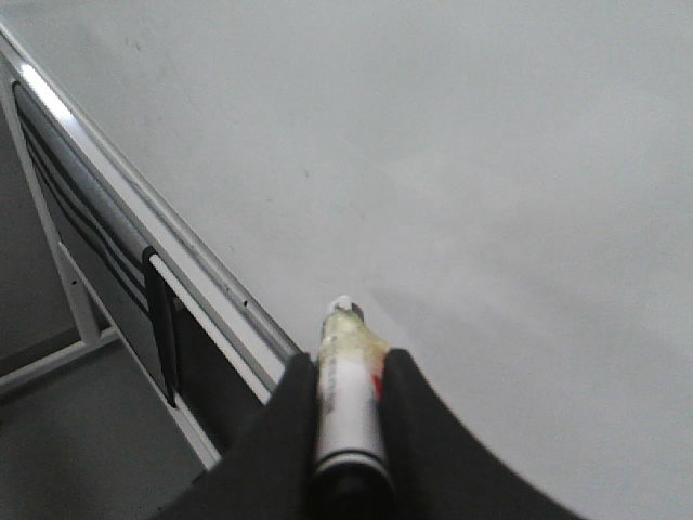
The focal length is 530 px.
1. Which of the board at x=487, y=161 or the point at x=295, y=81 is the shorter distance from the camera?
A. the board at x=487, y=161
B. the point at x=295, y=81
A
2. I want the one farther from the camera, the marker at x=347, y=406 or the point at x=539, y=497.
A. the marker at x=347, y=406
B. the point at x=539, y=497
A
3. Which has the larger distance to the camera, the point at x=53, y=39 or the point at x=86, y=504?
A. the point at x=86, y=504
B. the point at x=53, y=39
A
